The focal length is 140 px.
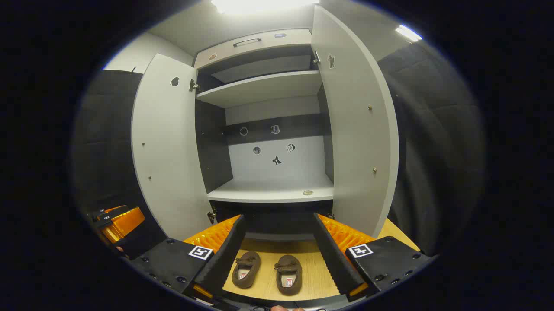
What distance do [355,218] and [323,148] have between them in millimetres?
499

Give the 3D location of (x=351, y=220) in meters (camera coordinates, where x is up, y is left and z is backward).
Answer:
(-0.143, -0.150, -0.223)

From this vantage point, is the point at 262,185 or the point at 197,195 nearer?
the point at 197,195

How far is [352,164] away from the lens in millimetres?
232

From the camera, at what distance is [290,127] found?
666 mm

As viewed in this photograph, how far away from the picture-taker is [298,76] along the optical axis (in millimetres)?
373

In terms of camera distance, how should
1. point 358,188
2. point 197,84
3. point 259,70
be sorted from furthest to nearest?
1. point 259,70
2. point 197,84
3. point 358,188

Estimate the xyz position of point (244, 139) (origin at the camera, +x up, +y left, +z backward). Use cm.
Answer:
(11.5, 17.6, -70.3)

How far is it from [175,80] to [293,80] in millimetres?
416

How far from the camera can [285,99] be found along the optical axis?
644 mm

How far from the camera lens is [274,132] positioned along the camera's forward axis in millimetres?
680

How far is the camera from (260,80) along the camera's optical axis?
15.32 inches

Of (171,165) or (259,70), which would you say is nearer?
(171,165)

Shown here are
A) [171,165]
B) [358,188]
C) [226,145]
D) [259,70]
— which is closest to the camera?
[358,188]

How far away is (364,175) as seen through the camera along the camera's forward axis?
0.184 meters

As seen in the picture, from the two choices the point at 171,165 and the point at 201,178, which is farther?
the point at 201,178

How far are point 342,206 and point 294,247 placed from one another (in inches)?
15.44

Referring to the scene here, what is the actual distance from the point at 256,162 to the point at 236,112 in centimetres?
33.3

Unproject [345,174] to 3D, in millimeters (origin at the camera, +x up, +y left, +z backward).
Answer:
(-40, -148, -271)

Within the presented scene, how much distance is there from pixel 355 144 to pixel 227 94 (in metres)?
0.509

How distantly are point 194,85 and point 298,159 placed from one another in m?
0.615

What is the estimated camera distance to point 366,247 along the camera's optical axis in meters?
0.059

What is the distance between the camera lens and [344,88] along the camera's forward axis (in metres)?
0.200
